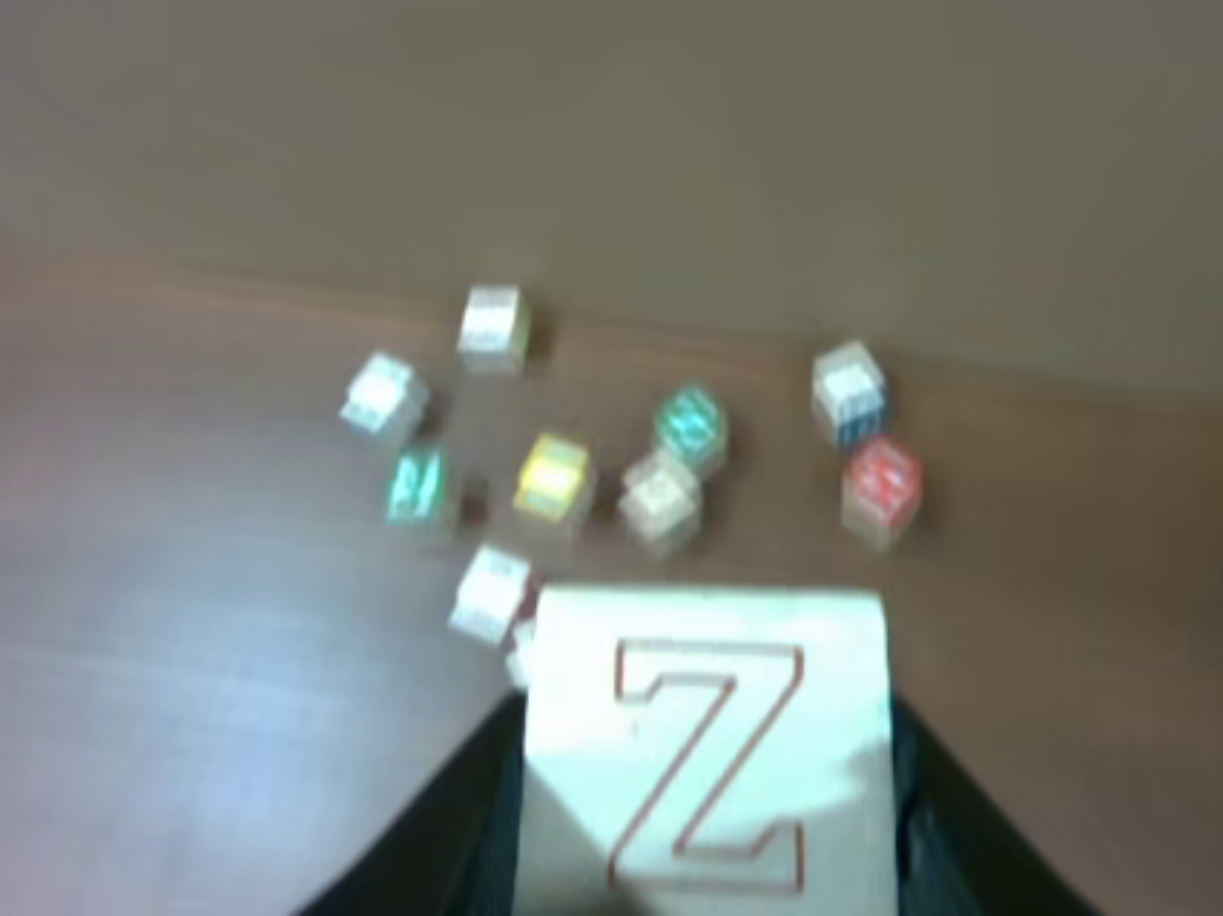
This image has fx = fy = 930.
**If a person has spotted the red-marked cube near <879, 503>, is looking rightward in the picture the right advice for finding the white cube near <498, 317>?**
no

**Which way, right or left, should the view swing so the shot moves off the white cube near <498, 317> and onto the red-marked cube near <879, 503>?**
right

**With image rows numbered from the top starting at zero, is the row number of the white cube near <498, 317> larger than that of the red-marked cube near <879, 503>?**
no

